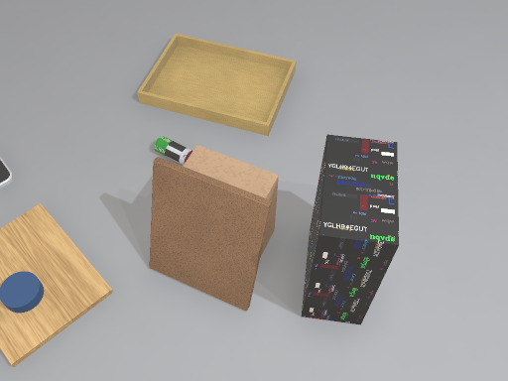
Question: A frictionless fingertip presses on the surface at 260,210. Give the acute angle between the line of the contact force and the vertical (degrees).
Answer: 71 degrees

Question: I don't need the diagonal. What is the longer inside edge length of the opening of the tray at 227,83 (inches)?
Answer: 6.8in

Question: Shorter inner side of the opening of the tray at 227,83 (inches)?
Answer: 4.6in

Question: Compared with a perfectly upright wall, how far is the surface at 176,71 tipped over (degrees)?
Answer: 90 degrees

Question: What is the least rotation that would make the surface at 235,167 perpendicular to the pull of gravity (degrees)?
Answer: 0 degrees

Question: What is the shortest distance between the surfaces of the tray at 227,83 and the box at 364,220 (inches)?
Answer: 5.8in

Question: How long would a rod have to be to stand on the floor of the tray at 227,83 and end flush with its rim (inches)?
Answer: 0.6in

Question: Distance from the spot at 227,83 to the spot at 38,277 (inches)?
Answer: 13.7in

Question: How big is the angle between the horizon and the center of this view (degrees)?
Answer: 55 degrees

